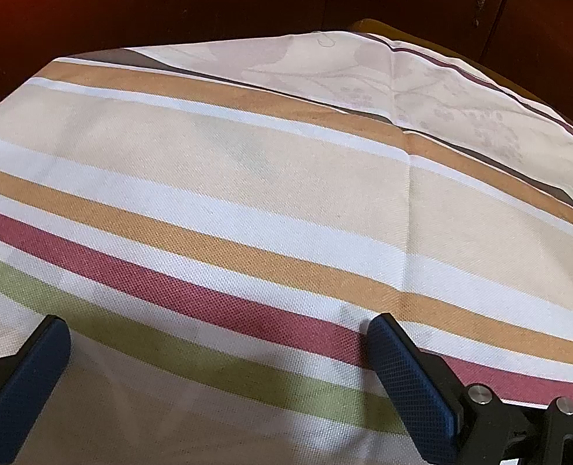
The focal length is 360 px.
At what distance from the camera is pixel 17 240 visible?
117mm

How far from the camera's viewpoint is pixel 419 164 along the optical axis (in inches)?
6.89

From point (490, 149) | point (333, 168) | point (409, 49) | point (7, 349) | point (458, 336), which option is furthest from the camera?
point (409, 49)

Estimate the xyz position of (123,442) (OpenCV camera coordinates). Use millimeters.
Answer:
(-47, 66, 88)

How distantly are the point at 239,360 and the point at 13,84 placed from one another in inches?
17.28

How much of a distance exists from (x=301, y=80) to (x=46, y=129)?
16.6 cm

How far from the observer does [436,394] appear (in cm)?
7.7

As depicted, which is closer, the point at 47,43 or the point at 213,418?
the point at 213,418

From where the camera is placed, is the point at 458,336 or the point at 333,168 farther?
the point at 333,168

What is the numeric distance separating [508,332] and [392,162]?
98 millimetres

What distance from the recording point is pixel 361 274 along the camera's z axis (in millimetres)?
135

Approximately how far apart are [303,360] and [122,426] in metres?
0.062

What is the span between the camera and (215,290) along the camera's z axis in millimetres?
122

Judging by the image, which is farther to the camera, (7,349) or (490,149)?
(490,149)

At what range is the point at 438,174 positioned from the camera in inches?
6.83

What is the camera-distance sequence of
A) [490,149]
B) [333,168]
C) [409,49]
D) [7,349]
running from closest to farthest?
[7,349], [333,168], [490,149], [409,49]

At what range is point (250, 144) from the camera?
165 millimetres

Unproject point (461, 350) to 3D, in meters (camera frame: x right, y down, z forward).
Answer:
(0.070, 0.045, 0.123)

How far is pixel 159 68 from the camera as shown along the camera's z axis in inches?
8.15

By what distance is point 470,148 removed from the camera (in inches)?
8.66

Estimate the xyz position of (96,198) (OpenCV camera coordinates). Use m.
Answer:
(-0.079, -0.014, 0.135)

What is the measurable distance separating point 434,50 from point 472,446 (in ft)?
1.187

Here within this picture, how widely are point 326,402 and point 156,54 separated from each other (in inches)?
9.45
